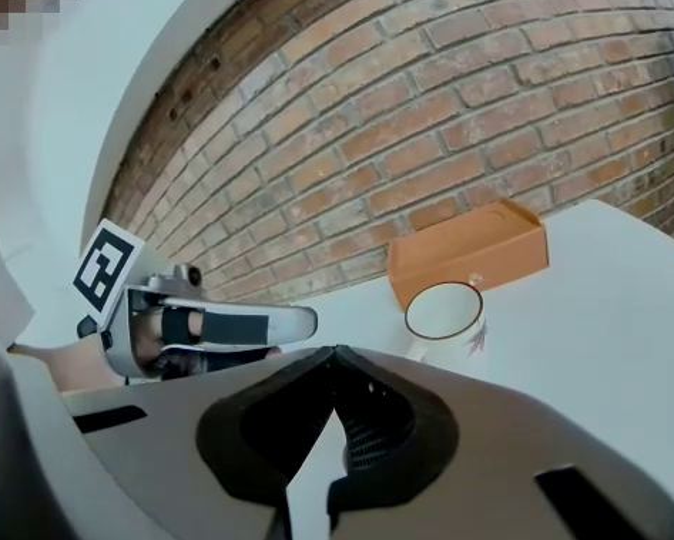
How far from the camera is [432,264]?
1.017ft

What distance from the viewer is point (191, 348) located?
4.87 inches

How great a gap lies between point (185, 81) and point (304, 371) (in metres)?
0.674

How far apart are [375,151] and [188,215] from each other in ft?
1.850

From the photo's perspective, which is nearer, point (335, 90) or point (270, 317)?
point (270, 317)

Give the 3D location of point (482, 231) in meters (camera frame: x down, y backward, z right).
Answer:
(-0.056, -0.304, 0.232)

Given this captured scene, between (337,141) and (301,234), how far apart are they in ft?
0.725

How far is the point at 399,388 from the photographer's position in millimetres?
72

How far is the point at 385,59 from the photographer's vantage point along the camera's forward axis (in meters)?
0.266

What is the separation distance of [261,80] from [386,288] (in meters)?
0.509

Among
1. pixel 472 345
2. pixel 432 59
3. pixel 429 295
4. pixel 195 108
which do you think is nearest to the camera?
pixel 472 345

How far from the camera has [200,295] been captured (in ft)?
0.576

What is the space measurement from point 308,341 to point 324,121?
1.414 ft

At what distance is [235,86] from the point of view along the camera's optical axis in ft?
1.120

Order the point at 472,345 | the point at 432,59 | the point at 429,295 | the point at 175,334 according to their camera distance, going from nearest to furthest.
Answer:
the point at 175,334
the point at 472,345
the point at 429,295
the point at 432,59

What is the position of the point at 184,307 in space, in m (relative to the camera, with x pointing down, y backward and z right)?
(0.026, -0.122, -0.097)

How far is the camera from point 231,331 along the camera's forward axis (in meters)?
0.128

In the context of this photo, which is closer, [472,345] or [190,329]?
[190,329]

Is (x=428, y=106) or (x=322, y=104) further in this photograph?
(x=322, y=104)

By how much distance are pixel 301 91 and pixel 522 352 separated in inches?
20.92

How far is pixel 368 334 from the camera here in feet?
1.192

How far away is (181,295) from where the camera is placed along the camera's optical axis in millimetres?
142

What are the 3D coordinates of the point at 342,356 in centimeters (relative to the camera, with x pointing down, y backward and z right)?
(4.2, -10.1, 0.3)
